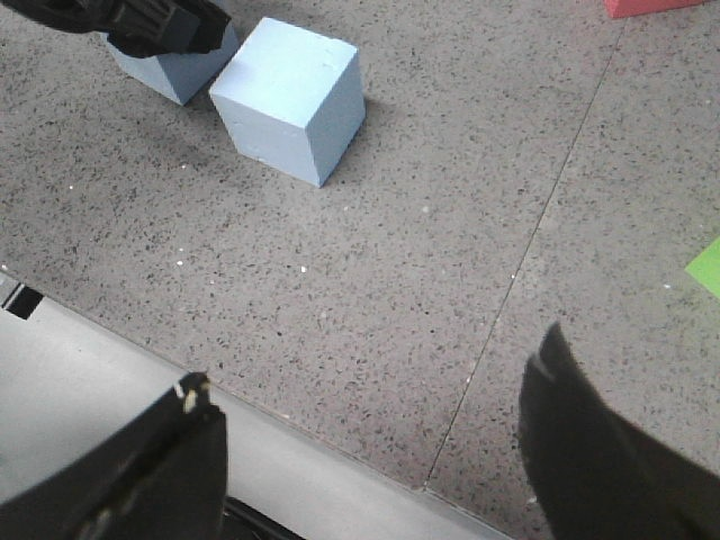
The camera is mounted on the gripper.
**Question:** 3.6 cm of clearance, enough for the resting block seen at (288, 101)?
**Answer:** No

